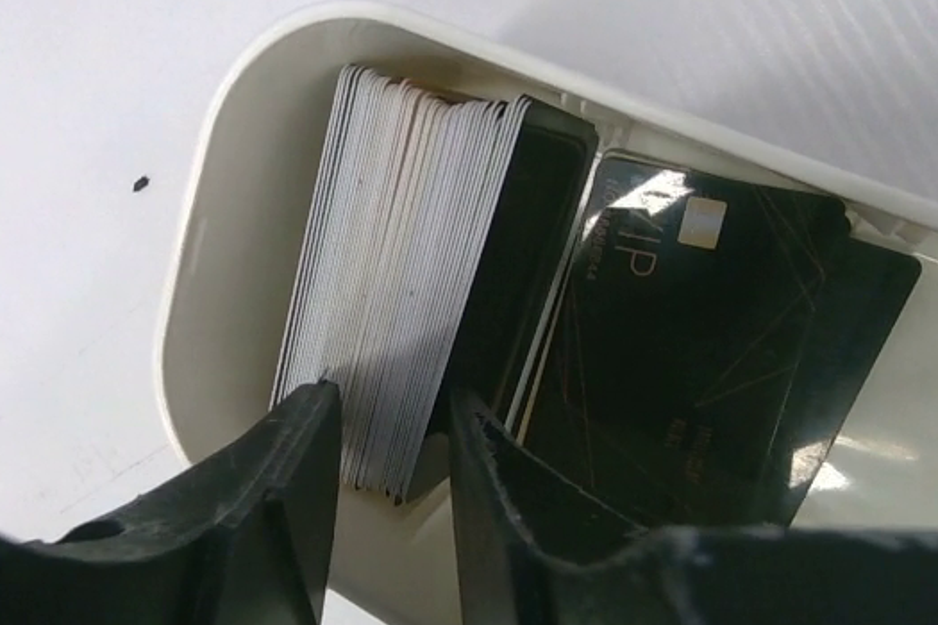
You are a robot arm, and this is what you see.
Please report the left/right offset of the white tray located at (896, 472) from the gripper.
Probably 11.5 cm to the right.
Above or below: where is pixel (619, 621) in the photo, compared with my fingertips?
In the photo, pixel (619, 621) is below the fingertips.
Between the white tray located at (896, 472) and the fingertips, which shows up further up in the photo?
The fingertips are further up in the photo.
